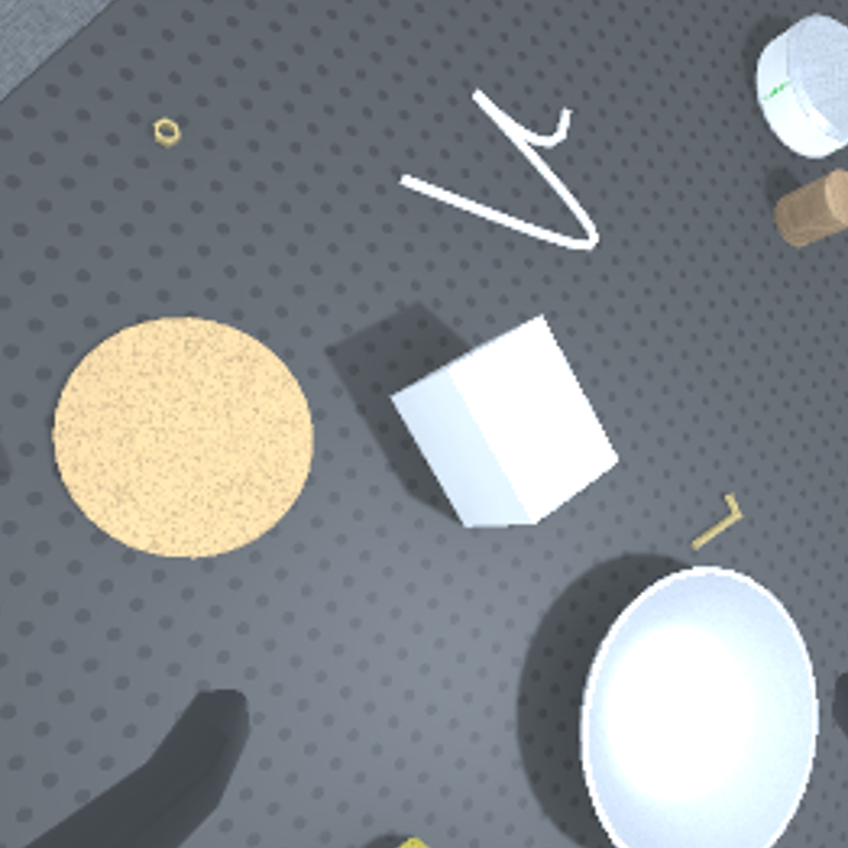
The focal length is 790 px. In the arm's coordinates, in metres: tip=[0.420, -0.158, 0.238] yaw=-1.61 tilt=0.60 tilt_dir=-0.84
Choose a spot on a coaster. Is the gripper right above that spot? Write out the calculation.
Coaster: at (182, 438)
Going straight down, the gripper lands at: (270, 609)
Gap right in the picture ≈ -0.038 m
Gap up in the picture ≈ 0.075 m
Picture right, in the arm's axes = (cos(yaw), sin(yaw)) = (cos(-1.61), sin(-1.61)) = (-0.039, -0.999)
Picture up, in the arm's axes = (-sin(yaw), cos(yaw)) = (0.999, -0.039)
Move = gap right × picture right + gap up × picture up = -0.038 × (-0.039, -0.999) + 0.075 × (0.999, -0.039) = (0.076, 0.035) m
New position = tip + move = (0.420, -0.158) + (0.076, 0.035) = (0.496, -0.123) m
Distance to move = √(0.076² + 0.035²) = 0.084 m
Lined up (within 0.02 m)? 0.084 ≥ 0.02, so no
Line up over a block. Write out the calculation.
Block: at (506, 428)
Going straight down, the gripper lands at: (270, 609)
Gap right in the picture ≈ 0.084 m
Gap up in the picture ≈ 0.076 m
Picture right, in the arm's axes = (cos(yaw), sin(yaw)) = (cos(-1.61), sin(-1.61)) = (-0.039, -0.999)
Picture up, in the arm's axes = (-sin(yaw), cos(yaw)) = (0.999, -0.039)
Move = gap right × picture right + gap up × picture up = 0.084 × (-0.039, -0.999) + 0.076 × (0.999, -0.039) = (0.073, -0.087) m
New position = tip + move = (0.420, -0.158) + (0.073, -0.087) = (0.493, -0.245) m
Distance to move = √(0.073² + (-0.087)²) = 0.114 m
Lined up already (within 0.02 m)? 0.114 ≥ 0.02, so no
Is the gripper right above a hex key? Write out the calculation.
Hex key: at (720, 525)
Going straight down, the gripper lands at: (270, 609)
Gap right in the picture ≈ 0.262 m
Gap up in the picture ≈ 0.034 m
Picture right, in the arm's axes = (cos(yaw), sin(yaw)) = (cos(-1.61), sin(-1.61)) = (-0.039, -0.999)
Picture up, in the arm's axes = (-sin(yaw), cos(yaw)) = (0.999, -0.039)
Move = gap right × picture right + gap up × picture up = 0.262 × (-0.039, -0.999) + 0.034 × (0.999, -0.039) = (0.024, -0.263) m
New position = tip + move = (0.420, -0.158) + (0.024, -0.263) = (0.444, -0.421) m
Distance to move = √(0.024² + (-0.263)²) = 0.264 m
Lined up (within 0.02 m)? 0.264 ≥ 0.02, so no
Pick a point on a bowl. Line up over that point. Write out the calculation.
Bowl: at (697, 726)
Going straight down, the gripper lands at: (270, 609)
Gap right in the picture ≈ 0.238 m
Gap up in the picture ≈ -0.080 m
Picture right, in the arm's axes = (cos(yaw), sin(yaw)) = (cos(-1.61), sin(-1.61)) = (-0.039, -0.999)
Picture up, in the arm's axes = (-sin(yaw), cos(yaw)) = (0.999, -0.039)
Move = gap right × picture right + gap up × picture up = 0.238 × (-0.039, -0.999) + (-0.080) × (0.999, -0.039) = (-0.089, -0.235) m
New position = tip + move = (0.420, -0.158) + (-0.089, -0.235) = (0.331, -0.393) m
Distance to move = √((-0.089)² + (-0.235)²) = 0.251 m
Lined up already (within 0.02 m)? 0.251 ≥ 0.02, so no
